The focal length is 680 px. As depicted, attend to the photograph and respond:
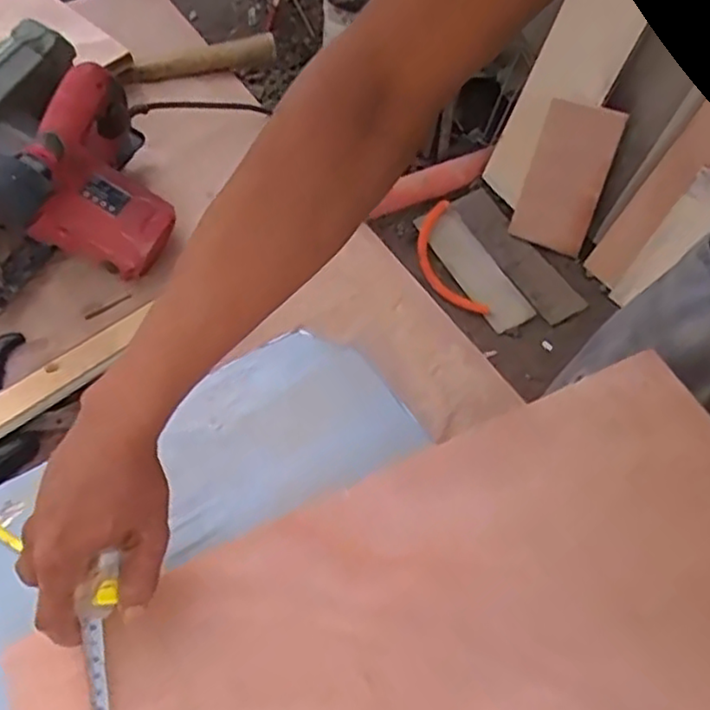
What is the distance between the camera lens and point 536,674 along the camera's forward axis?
45.1 centimetres

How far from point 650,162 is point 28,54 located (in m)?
1.120

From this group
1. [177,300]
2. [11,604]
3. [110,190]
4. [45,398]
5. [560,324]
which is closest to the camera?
[177,300]

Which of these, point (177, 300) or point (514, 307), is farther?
point (514, 307)

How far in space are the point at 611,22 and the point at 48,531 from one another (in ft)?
4.222

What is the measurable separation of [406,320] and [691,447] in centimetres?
27.7

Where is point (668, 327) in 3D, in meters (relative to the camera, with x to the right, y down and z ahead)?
(0.287, -0.025, 0.618)

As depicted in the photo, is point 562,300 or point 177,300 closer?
point 177,300

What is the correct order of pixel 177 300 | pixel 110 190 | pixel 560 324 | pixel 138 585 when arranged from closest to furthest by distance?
pixel 177 300 → pixel 138 585 → pixel 110 190 → pixel 560 324

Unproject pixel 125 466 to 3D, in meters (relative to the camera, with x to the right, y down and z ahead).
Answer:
(-0.135, 0.065, 0.396)

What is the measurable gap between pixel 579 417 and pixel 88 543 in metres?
0.378

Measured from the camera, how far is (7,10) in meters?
0.930

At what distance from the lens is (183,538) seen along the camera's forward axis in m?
0.525

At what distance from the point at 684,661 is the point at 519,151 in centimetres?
114.6

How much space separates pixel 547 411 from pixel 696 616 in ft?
0.583

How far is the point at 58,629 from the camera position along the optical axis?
1.339 ft

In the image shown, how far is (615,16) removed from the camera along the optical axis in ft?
4.051

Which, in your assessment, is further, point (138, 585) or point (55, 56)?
point (55, 56)

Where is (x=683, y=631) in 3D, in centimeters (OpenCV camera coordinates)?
(23.0, 19.4, 47.4)

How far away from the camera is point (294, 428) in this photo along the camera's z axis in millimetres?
583

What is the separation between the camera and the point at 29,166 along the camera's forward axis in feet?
1.950

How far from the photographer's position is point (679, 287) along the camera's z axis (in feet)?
2.019

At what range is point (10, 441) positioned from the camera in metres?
0.584
